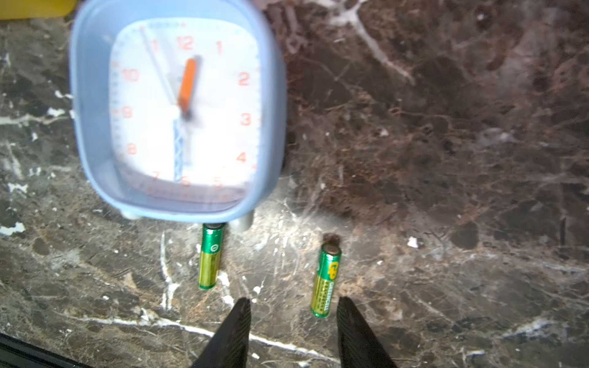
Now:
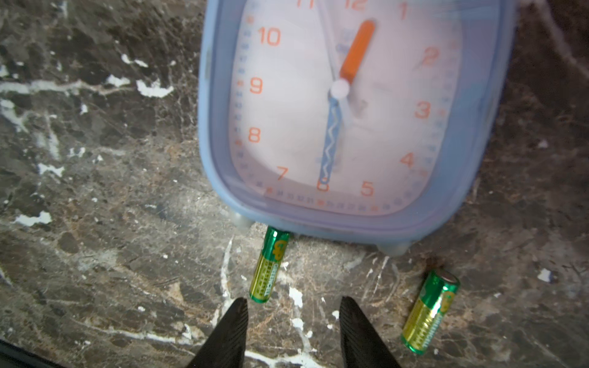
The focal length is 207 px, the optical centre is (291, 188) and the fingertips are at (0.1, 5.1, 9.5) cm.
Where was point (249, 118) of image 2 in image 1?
[126, 136]
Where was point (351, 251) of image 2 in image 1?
[256, 234]
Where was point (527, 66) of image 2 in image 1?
[357, 71]
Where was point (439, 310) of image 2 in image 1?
[329, 278]
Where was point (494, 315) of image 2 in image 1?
[381, 280]
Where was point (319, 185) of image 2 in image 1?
[182, 182]
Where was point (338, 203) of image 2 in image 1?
[199, 195]
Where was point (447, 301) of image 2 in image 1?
[334, 270]
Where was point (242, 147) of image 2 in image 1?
[125, 159]
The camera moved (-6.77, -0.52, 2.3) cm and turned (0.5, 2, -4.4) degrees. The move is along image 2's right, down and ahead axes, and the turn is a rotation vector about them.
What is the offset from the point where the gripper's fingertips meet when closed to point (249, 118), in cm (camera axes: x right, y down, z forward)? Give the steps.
Match in image 1: (126, 136)
Lens distortion: small
Without the rotation = (126, 136) rotated by (-0.5, -2, 4.4) degrees = (119, 123)
Disparity in x = 119 - 249 = -130 px
Pixels from centre = 119 - 291 = -172 px
Depth = (focal length * move right - pixels from centre * move ahead) / disparity = (207 * (-6.77) - (-172) * 2.3) / (-130) = (-1401.39 - (-395.6)) / (-130) = -1005.79 / (-130) = 7.7 cm
Right of the camera = (x - centre x) * depth / focal length = (249 - 291) * 7.7 / 207 = -1.6 cm
Down from the camera = (y - centre y) * depth / focal length = (118 - 188) * 7.7 / 207 = -2.6 cm
Offset = (right, down, depth) - fingertips = (-1.6, -2.6, 7.7) - (0.1, 5.1, 9.5) = (-1.7, -7.7, -1.8) cm
Between the fingers? no
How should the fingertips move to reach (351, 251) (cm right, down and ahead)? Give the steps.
Match in image 1: (256, 234)
Lens distortion: small
Without the rotation = (256, 234) rotated by (-0.5, -2, 4.4) degrees = (245, 233)
Disparity in x = 245 - 351 = -106 px
Pixels from centre = 245 - 291 = -46 px
Depth = (focal length * move right - pixels from centre * move ahead) / disparity = (207 * (-6.77) - (-46) * 2.3) / (-106) = (-1401.39 - (-105.8)) / (-106) = -1295.59 / (-106) = 12.2 cm
Right of the camera: about 3.5 cm
Down from the camera: about 3.4 cm
Offset = (right, down, depth) - fingertips = (3.5, 3.4, 12.2) - (0.1, 5.1, 9.5) = (3.4, -1.7, 2.7) cm
Between the fingers? no
